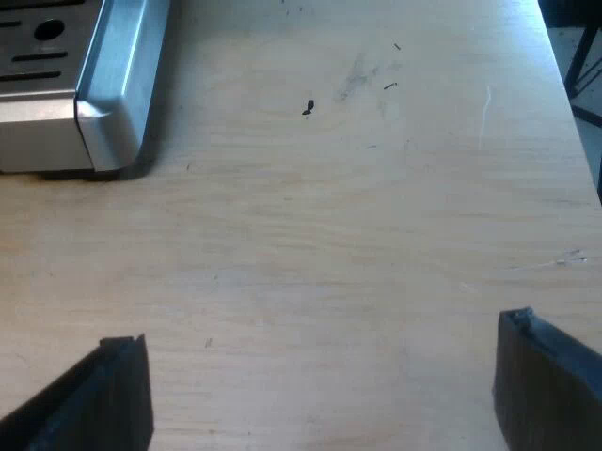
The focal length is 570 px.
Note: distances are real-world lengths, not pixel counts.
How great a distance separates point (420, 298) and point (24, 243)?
231 millimetres

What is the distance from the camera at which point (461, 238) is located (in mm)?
321

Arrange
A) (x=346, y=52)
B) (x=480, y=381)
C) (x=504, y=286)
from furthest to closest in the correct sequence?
(x=346, y=52)
(x=504, y=286)
(x=480, y=381)

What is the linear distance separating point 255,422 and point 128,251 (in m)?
0.13

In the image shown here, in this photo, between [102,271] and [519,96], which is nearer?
[102,271]

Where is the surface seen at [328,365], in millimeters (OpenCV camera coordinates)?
(10, 65, 288)

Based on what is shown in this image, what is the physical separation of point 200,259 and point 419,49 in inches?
8.40

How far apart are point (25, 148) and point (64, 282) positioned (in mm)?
81

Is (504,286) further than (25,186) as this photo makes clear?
No

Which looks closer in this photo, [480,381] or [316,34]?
[480,381]

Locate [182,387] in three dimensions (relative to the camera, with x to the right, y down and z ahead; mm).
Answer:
(-63, 76, 287)

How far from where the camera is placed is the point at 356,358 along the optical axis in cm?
28.8

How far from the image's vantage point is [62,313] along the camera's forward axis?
314 mm

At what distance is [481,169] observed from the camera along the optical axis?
13.55 inches

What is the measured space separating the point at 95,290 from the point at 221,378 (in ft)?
0.30

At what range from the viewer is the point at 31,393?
293mm

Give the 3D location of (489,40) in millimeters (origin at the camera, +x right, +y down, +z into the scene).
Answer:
(124, -135, 401)

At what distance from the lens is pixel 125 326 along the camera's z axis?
1.009ft

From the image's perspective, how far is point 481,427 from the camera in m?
0.27

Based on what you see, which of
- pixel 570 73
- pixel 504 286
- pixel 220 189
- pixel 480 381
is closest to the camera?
pixel 480 381

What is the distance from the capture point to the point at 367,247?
0.32m

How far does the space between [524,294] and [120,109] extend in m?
0.24

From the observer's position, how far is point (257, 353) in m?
0.29
